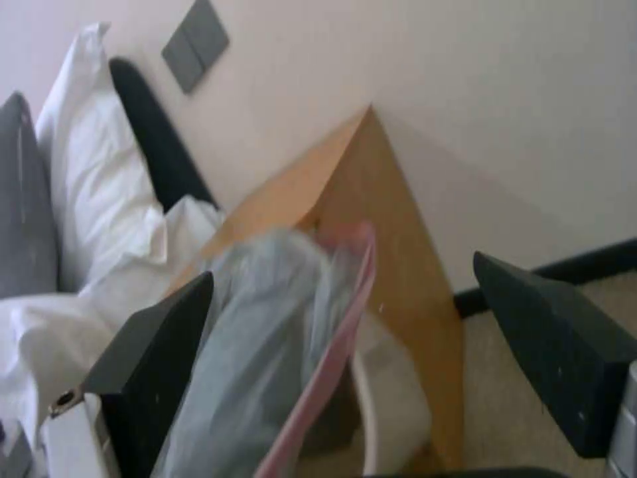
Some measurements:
From the camera, how far is point <551, 101>?
Answer:
53.3 centimetres
Camera distance of point <144, 108>?
Answer:
79.1 centimetres
Estimate how far from the lens point <462, 147> is.
Answer:
61.3 centimetres
How far off is point <471, 218> from whoever took this picture?
Answer:
66.4 centimetres
Between point <144, 108> and point <169, 166>, what's the distance?
Answer:
11.7 centimetres
What is the depth value of point <169, 166>?
Answer:
82.2 centimetres
So is point <247, 199> further from the camera than 130 centimetres, would you say? Answer yes or no.
Answer:
no
